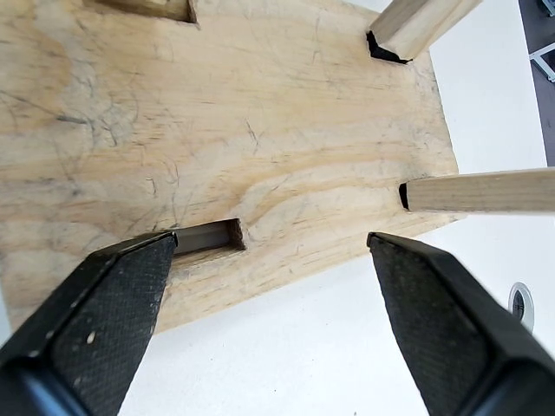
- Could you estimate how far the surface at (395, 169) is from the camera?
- The depth is 165 millimetres.
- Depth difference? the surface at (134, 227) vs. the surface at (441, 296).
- Around 37 millimetres deeper.
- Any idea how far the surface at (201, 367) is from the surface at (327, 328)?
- That's roughly 66 millimetres.
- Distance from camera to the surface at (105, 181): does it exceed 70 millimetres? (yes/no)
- Yes.
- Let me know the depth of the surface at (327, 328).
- Roughly 141 millimetres.
